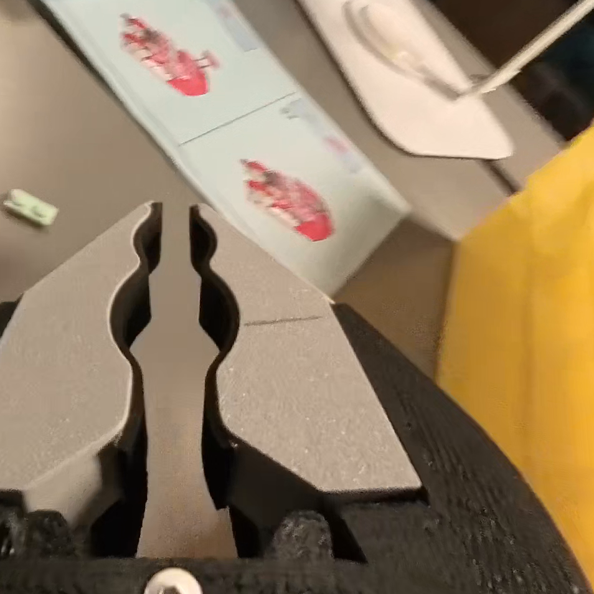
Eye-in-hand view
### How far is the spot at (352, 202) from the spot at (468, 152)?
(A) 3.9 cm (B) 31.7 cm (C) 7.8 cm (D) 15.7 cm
D

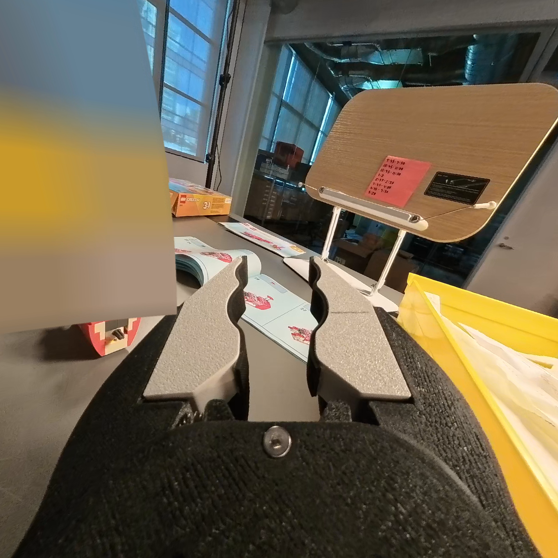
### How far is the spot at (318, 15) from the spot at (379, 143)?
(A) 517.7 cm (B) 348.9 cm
B

